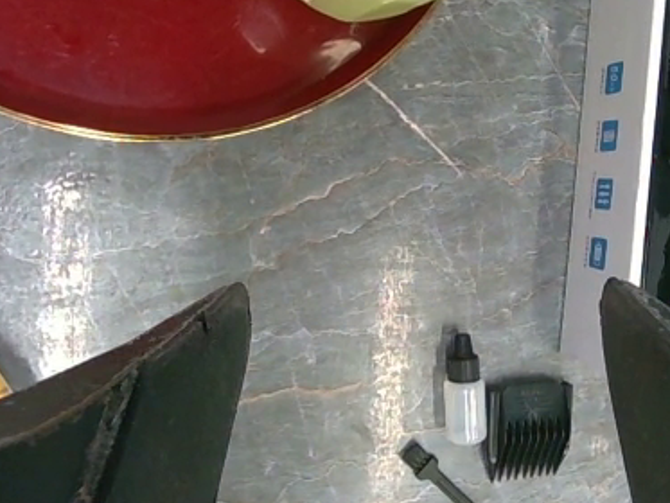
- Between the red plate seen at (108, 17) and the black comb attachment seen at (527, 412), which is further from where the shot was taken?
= black comb attachment
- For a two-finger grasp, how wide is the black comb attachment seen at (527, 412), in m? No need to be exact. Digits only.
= 0.05
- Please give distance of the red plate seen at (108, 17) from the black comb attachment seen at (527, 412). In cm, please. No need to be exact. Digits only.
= 27
